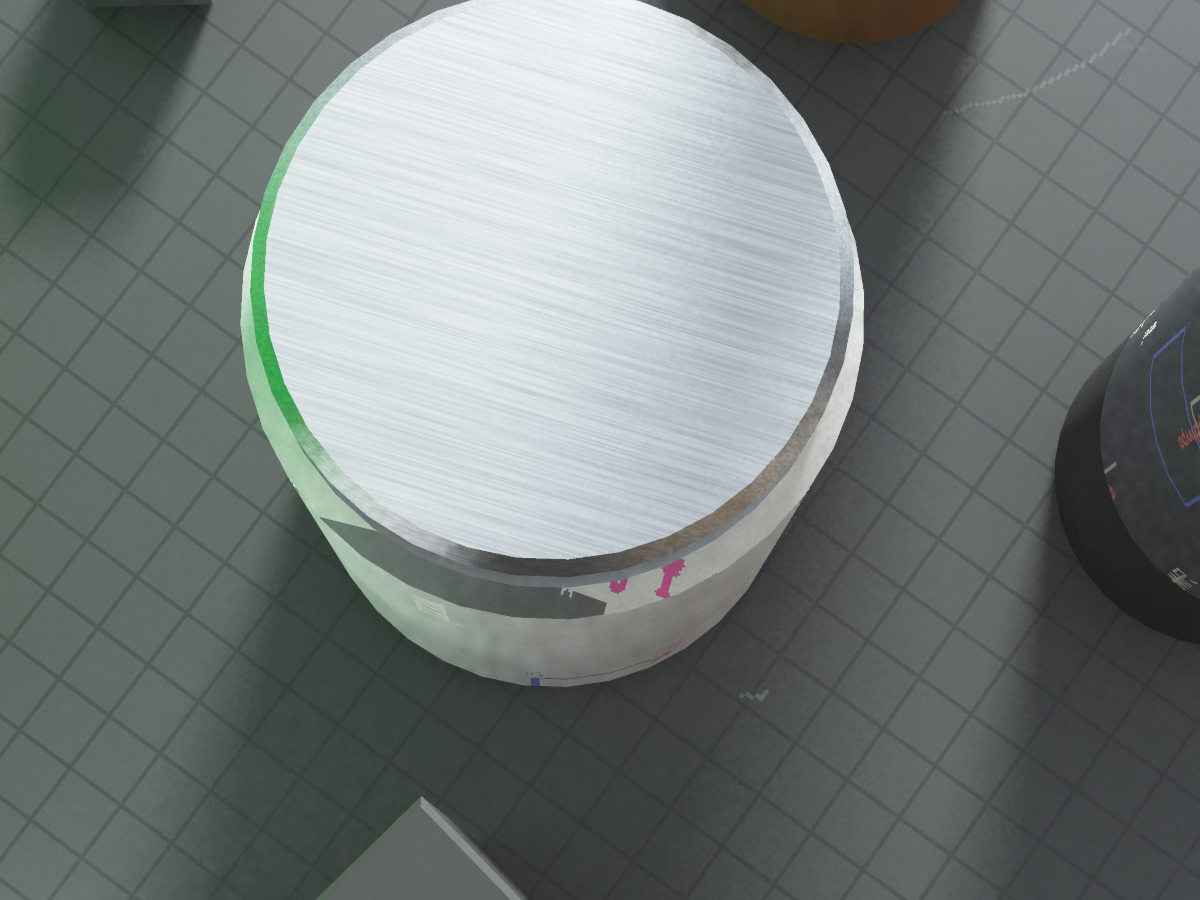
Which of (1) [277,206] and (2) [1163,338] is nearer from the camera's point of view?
(1) [277,206]

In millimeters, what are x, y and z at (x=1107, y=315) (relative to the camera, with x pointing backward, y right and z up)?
(-469, 92, 24)

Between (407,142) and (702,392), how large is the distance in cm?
5.0

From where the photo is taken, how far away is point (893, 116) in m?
0.475

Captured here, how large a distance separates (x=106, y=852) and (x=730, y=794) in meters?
0.109

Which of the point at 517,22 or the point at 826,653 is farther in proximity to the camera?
the point at 826,653

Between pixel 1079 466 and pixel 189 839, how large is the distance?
0.548ft

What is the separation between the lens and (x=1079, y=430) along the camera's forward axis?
1.457 ft

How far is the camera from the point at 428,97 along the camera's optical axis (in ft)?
1.098

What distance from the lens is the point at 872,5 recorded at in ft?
1.499

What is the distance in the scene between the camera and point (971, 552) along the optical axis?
46.1cm

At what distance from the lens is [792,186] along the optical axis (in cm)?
33.3

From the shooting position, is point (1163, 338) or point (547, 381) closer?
point (547, 381)

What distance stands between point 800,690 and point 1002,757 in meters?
0.037

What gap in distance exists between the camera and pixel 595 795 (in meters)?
0.452

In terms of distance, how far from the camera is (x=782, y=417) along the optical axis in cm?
32.8

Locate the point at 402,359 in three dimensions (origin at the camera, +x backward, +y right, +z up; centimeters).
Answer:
(-32.9, -2.5, 1.2)
